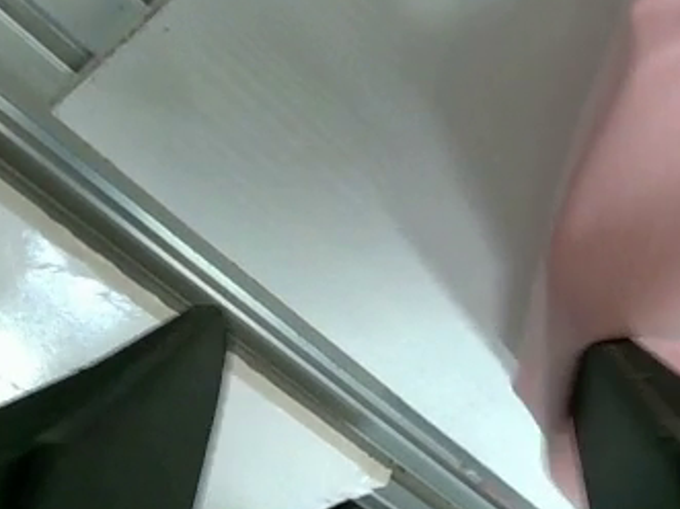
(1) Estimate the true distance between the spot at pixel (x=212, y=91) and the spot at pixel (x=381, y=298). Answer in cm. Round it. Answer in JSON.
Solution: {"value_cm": 7}
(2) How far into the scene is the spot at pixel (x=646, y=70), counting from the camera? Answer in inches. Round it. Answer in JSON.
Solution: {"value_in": 5}
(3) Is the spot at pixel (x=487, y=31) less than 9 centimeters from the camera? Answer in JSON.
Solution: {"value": false}
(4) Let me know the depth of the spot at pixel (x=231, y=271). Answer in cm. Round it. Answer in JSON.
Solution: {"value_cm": 22}
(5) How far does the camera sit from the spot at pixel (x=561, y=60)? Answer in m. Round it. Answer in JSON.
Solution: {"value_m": 0.16}
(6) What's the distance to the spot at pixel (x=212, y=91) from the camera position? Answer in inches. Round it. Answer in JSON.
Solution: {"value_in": 7}
